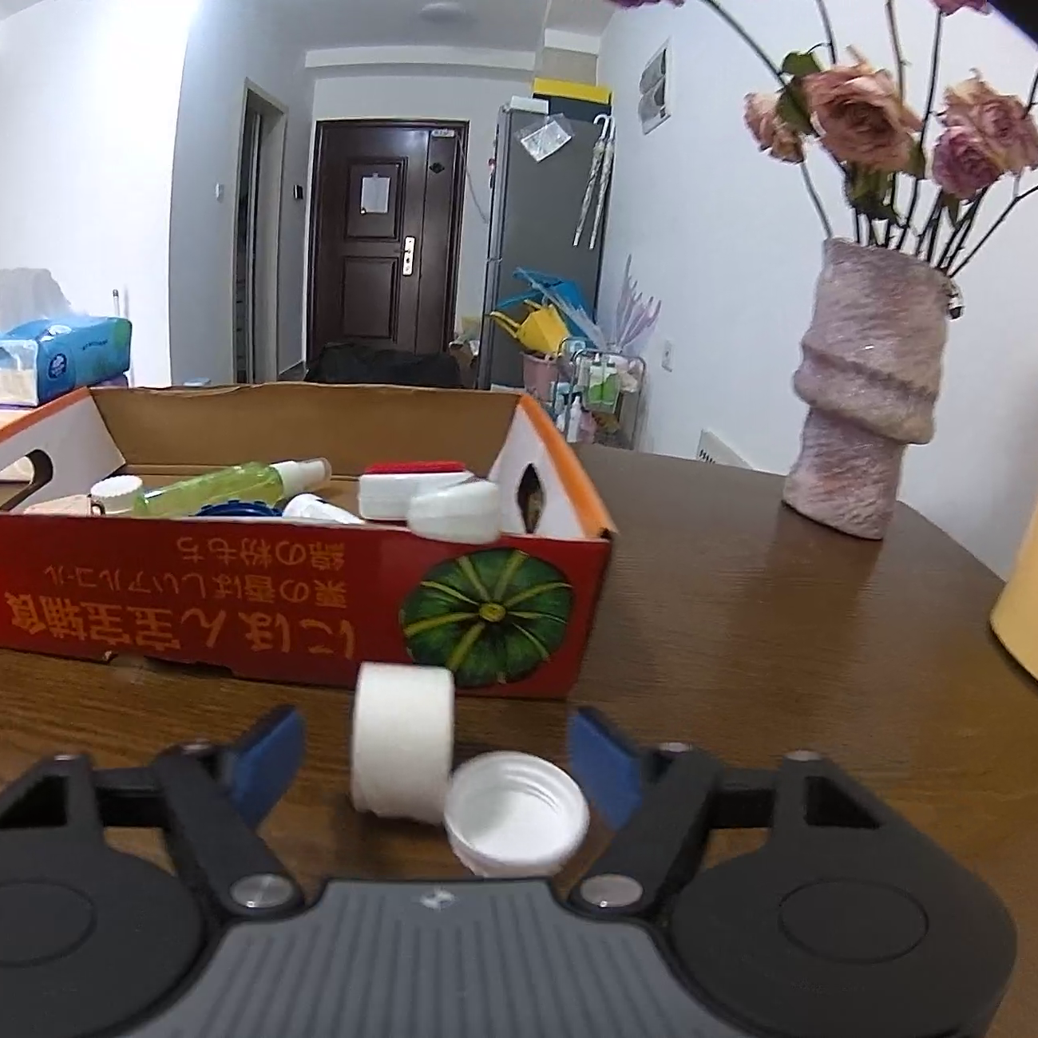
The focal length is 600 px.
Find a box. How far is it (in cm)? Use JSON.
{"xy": [271, 600], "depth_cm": 20.2}
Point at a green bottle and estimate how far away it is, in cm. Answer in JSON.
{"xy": [239, 485], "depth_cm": 32.9}
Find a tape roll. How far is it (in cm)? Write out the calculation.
Location: (404, 707)
Edges: (352, 740), (452, 747)
Apparent size = √((452 − 352)² + (747 − 740)²) = 100 px
Real size ≈ 2.7 cm
Distance = focal length × real size / apparent size = 600 × 2.7 / 100 = 16.2 cm
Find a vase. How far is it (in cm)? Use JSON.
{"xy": [869, 373], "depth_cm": 35.2}
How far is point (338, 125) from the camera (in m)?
3.595
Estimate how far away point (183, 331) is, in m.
2.542
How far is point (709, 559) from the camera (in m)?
0.353
